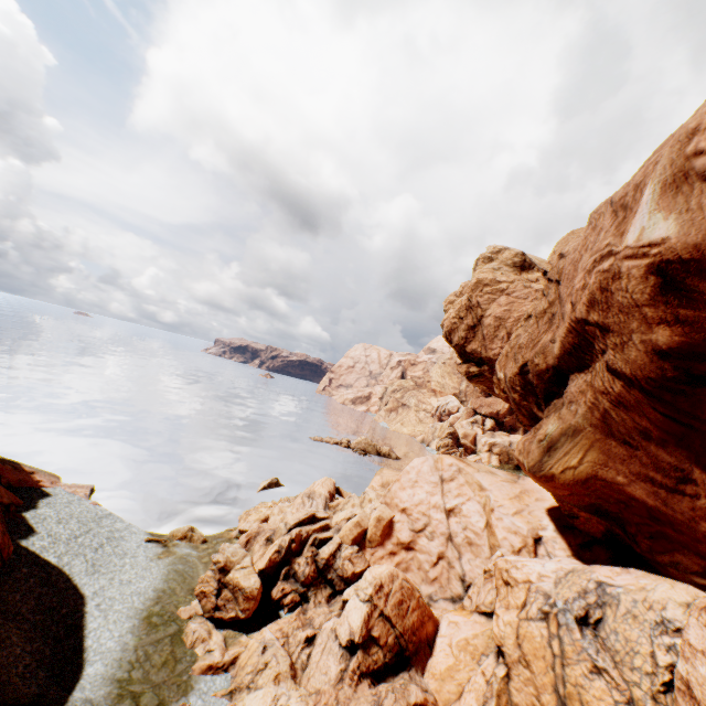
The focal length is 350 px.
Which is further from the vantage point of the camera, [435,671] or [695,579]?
[435,671]

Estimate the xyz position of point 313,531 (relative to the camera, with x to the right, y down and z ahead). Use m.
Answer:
(-2.41, 10.98, 21.75)

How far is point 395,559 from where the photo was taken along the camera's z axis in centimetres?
2047

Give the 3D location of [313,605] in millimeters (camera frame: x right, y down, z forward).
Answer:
(-2136, 13746, 19250)

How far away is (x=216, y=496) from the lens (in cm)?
3303

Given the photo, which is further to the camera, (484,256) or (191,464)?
(484,256)

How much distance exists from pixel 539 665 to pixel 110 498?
100 ft

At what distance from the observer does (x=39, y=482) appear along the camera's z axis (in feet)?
86.0

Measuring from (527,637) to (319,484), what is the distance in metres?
16.6

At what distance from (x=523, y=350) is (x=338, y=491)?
18.0 meters

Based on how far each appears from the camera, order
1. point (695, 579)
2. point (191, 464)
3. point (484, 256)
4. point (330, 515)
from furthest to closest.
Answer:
point (484, 256), point (191, 464), point (330, 515), point (695, 579)

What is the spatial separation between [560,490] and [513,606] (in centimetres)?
485

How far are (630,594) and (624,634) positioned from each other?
1.12 meters

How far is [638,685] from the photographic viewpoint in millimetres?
9484

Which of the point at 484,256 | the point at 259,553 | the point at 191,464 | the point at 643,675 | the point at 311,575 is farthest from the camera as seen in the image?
the point at 484,256

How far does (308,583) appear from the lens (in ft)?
65.9

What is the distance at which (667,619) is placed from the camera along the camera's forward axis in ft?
32.5

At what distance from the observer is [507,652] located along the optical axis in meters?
12.8

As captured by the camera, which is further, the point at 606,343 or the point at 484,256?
the point at 484,256

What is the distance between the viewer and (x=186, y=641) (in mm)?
15969

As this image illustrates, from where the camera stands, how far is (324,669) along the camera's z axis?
563 inches

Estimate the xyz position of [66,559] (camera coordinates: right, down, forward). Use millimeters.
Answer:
(-14964, 10812, 18453)

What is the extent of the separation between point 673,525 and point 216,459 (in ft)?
139
